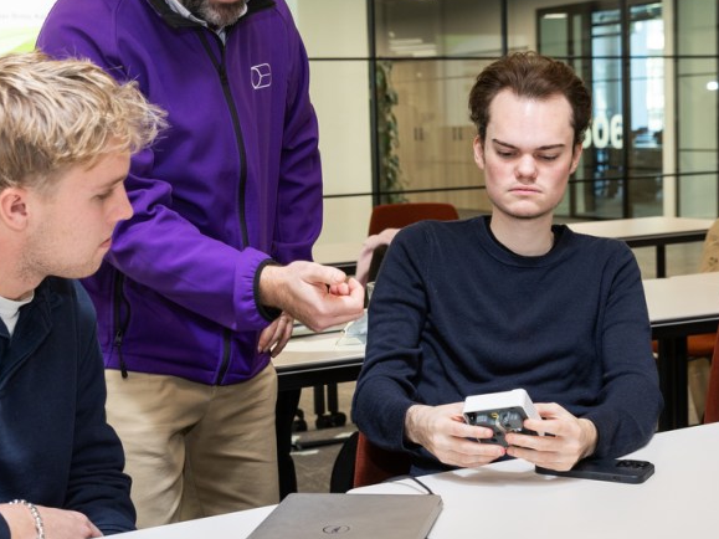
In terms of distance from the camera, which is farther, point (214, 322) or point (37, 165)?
point (214, 322)

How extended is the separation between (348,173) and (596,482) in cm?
536

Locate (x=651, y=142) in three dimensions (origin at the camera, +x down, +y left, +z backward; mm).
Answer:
(-865, -1983, -7937)

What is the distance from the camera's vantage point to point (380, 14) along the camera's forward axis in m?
6.87

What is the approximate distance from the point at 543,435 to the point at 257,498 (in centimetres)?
77

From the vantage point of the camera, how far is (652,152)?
7939 millimetres

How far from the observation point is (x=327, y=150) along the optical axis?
270 inches

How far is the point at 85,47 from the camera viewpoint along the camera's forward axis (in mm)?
1998

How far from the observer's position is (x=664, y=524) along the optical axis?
57.6 inches

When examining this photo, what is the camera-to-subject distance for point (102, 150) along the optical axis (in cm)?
141

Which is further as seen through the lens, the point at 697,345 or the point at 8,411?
the point at 697,345

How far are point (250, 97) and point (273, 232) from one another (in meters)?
0.32

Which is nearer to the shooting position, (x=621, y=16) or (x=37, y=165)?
(x=37, y=165)

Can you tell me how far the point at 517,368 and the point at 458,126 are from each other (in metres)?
5.26

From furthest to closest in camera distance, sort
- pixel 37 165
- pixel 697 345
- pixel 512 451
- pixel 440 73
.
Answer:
pixel 440 73 > pixel 697 345 > pixel 512 451 > pixel 37 165

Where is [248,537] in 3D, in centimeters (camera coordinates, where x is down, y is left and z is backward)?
(32, 13, -143)

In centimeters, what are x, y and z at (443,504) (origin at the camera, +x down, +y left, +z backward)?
(31, -11, -157)

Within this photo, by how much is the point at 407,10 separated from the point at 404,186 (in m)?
1.05

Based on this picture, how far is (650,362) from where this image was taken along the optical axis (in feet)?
6.36

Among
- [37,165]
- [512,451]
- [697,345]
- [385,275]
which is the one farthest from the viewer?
[697,345]

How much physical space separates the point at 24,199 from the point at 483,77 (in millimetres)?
968

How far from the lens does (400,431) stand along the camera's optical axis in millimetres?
1824

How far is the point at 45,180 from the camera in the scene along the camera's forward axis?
4.55 feet
